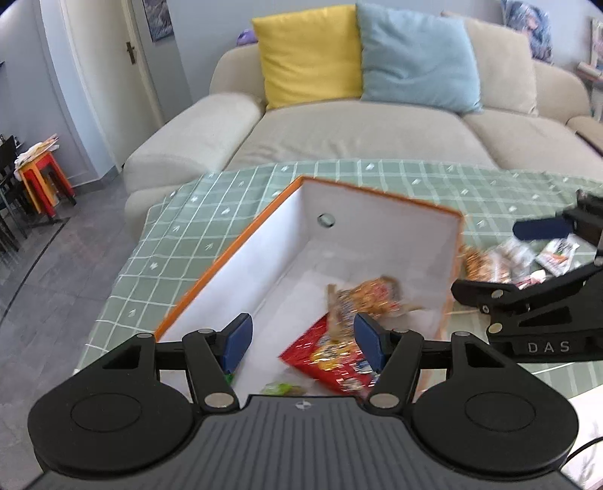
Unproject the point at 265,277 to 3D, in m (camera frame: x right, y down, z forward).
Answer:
(-0.048, 0.033, 0.356)

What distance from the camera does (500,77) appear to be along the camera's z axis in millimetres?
735

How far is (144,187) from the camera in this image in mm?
699

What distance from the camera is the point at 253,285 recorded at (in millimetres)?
338

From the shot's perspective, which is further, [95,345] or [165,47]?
[165,47]

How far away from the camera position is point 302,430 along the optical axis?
51 millimetres

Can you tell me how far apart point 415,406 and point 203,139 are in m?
0.828

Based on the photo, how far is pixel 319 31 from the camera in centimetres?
79.0

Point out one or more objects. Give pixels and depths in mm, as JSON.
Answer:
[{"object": "red snack bag", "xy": [328, 358], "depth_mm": 276}, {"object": "orange-rimmed box", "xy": [226, 271], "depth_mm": 284}, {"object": "beige sofa", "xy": [339, 128], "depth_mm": 728}, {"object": "small green pack", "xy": [279, 388], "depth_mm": 237}]

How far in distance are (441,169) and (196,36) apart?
1350 millimetres

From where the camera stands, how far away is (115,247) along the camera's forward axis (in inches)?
48.73

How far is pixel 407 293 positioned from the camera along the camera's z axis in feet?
1.133

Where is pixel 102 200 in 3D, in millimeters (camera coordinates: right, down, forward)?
(-1450, -375, 1635)

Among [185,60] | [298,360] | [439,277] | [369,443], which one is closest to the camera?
[369,443]

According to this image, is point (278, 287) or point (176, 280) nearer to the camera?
point (278, 287)

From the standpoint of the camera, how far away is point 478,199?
0.467 meters

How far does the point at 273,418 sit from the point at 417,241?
1.053 ft

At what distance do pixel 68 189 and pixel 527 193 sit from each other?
2.713m
